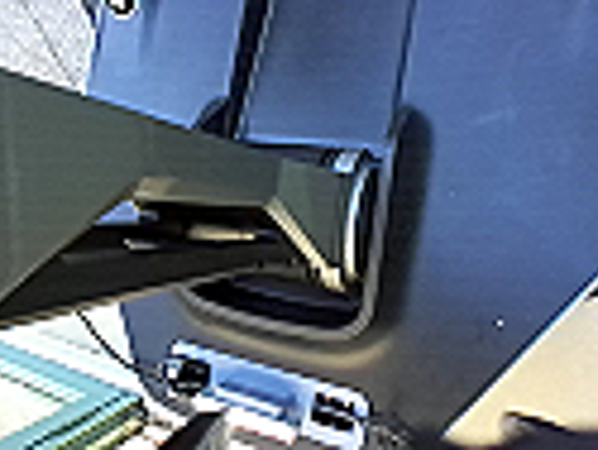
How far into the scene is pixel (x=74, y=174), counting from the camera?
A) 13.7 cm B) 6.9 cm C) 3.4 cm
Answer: A
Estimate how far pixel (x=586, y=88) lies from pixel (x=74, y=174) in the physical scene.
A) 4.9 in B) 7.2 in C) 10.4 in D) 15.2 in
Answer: D
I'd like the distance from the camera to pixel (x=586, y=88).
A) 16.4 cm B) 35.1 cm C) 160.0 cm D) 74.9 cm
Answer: B
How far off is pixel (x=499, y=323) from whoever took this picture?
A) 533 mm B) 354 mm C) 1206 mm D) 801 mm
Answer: B
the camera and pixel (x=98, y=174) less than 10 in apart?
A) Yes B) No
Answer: A
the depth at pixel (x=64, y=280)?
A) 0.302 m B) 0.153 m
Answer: B
